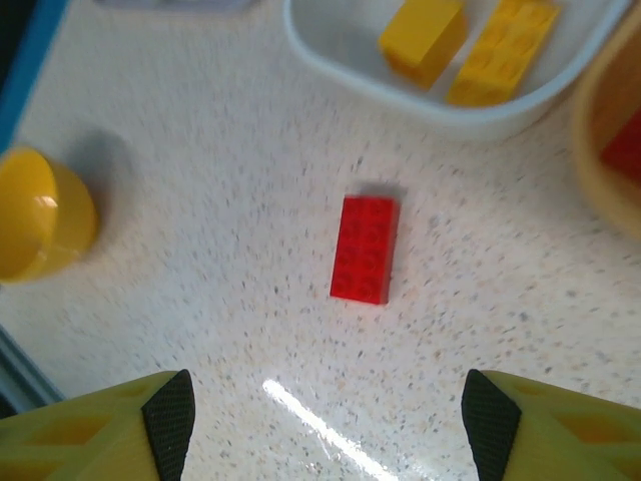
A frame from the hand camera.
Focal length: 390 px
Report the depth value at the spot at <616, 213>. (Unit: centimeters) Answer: 14.7
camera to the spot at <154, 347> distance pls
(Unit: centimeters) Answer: 31.5
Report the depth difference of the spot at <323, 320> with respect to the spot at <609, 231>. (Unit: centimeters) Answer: 5.9
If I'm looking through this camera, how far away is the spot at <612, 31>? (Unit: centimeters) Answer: 15.5
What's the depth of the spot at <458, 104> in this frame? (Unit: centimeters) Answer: 22.0
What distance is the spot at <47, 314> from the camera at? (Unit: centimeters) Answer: 37.4
